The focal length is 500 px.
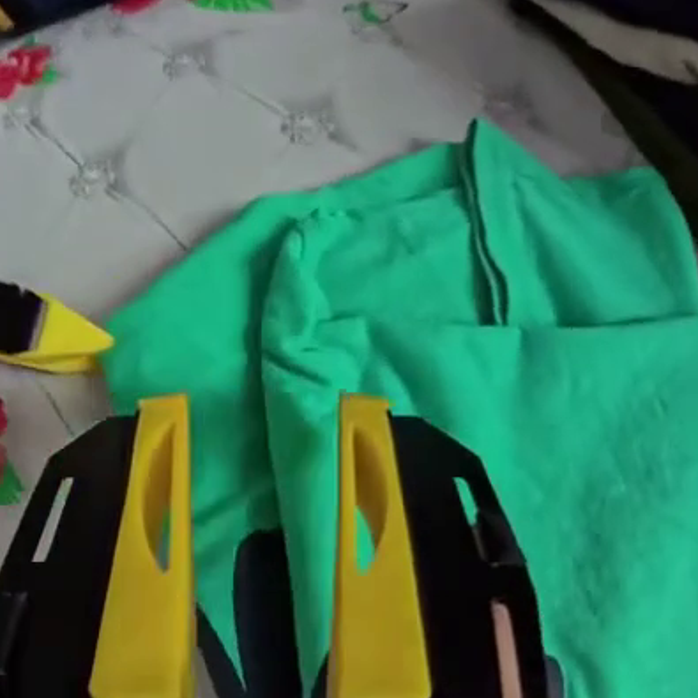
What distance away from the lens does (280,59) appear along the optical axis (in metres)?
0.336

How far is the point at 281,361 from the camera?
210 millimetres

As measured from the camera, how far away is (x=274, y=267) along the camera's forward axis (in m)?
0.243

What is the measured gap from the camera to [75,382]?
9.05 inches

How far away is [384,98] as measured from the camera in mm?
323

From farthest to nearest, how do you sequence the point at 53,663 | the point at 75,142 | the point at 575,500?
the point at 75,142
the point at 575,500
the point at 53,663

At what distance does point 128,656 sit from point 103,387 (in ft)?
0.654

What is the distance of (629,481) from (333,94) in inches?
11.43

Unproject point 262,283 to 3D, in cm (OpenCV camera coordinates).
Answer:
(-4.1, -3.2, 24.0)

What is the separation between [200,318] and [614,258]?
8.90 inches

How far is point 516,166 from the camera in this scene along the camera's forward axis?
0.917ft

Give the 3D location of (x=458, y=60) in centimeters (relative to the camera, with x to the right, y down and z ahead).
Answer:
(9.0, -21.6, 34.7)

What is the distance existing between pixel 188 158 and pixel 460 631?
302 mm

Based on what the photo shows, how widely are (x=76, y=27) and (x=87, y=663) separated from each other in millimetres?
497

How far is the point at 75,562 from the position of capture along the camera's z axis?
0.219ft

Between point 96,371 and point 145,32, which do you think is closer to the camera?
point 96,371

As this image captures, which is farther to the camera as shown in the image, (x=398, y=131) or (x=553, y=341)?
(x=398, y=131)

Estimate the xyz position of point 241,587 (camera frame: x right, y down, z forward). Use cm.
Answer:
(-4.1, 9.5, 18.1)

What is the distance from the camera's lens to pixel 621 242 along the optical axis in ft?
0.895

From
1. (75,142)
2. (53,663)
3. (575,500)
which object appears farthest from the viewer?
(75,142)

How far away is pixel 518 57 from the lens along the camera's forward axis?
1.171ft

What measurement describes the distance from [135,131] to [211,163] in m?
0.067

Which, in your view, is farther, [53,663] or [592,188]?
[592,188]
